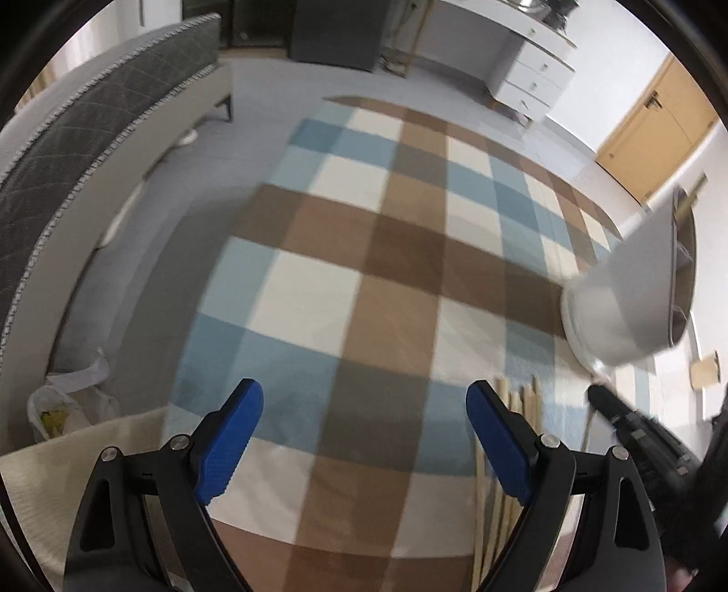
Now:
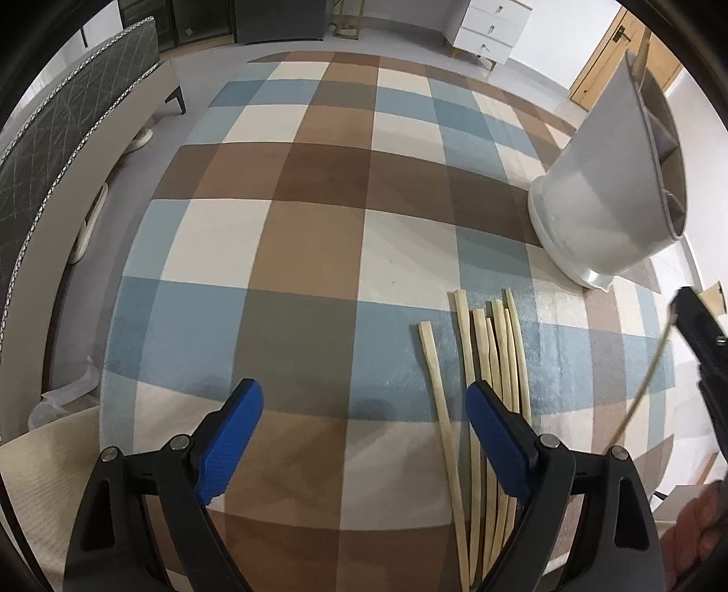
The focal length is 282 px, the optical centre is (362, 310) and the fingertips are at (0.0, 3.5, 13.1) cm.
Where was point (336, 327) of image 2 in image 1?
[411, 400]
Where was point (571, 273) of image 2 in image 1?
[584, 361]
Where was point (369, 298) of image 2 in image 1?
[439, 378]
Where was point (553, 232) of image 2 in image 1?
[577, 328]
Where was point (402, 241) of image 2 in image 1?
[465, 329]
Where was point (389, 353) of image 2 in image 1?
[448, 424]
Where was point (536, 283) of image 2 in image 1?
[557, 371]
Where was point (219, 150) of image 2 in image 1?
[305, 201]
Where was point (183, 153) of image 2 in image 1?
[267, 192]
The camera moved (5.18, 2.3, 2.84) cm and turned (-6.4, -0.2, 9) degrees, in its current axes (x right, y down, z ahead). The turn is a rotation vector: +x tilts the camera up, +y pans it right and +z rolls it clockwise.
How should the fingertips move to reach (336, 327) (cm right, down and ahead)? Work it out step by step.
Same point in image 1: (411, 400)
Lens distortion: small
Without the rotation = (411, 400) rotated by (6.4, 0.2, -9) degrees = (421, 358)
Shift in x = 421 - 336 = 85 px
Pixels from centre = 421 - 362 = 59 px
Depth = (focal length · move right - pixels from centre · move ahead) / shift = (282 · 5.18 - 59 · 2.84) / 85 = (1460.76 - 167.56) / 85 = 1293.2 / 85 = 15.2 cm
Right of the camera = (x - centre x) · depth / focal length = (336 - 362) · 15.2 / 282 = -1.4 cm
Down from the camera = (y - centre y) · depth / focal length = (327 - 310) · 15.2 / 282 = 0.9 cm
From the fingertips = (right, down, depth) - fingertips = (-1.4, 0.9, 15.2) - (0.0, 3.5, 13.1) = (-1.4, -2.6, 2.1) cm
Between the fingers? no
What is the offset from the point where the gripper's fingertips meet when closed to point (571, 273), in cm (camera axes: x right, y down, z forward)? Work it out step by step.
Same point in image 1: (584, 361)
Lens distortion: too large to triangulate
Depth ≈ 16.8 cm
Right of the camera ≈ 15.7 cm
Down from the camera ≈ -2.8 cm
From the fingertips = (right, down, depth) - fingertips = (15.7, -2.8, 16.8) - (0.0, 3.5, 13.1) = (15.7, -6.3, 3.7) cm
Between the fingers? no
